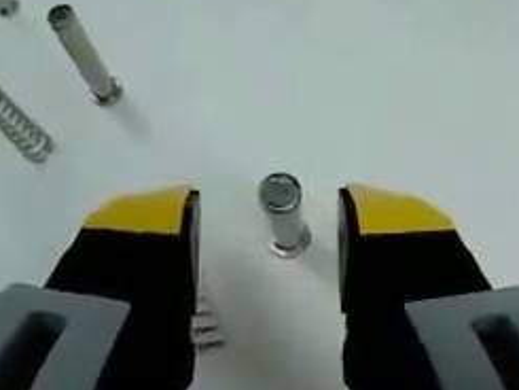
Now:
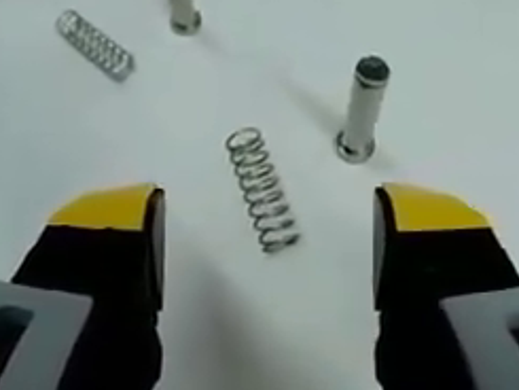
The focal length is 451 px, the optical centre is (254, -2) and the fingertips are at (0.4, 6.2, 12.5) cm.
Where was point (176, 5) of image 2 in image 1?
[91, 78]
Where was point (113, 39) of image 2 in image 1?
[29, 117]
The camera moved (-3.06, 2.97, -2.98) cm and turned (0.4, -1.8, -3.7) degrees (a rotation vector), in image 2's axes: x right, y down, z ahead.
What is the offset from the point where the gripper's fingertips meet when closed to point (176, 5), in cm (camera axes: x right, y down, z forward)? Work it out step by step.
In image 1: (91, 78)
Lens distortion: too large to triangulate
Estimated depth ≈ 22.4 cm
Right of the camera = (x − centre x) × depth / focal length = (176 − 254) × 22.4 / 451 = -3.9 cm
Down from the camera = (y − centre y) × depth / focal length = (5 − (-2)) × 22.4 / 451 = 0.3 cm
Offset = (right, down, depth) − fingertips = (-3.9, 0.3, 22.4) − (0.4, 6.2, 12.5) = (-4.3, -5.9, 9.9) cm
Between the fingers? no
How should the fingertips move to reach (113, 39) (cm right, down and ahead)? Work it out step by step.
In image 1: (29, 117)
Lens distortion: too large to triangulate
Estimated depth ≈ 23.6 cm
Right of the camera ≈ -7.7 cm
Down from the camera ≈ 2.2 cm
Offset = (right, down, depth) − fingertips = (-7.7, 2.2, 23.6) − (0.4, 6.2, 12.5) = (-8.1, -4.0, 11.1) cm
Between the fingers? no
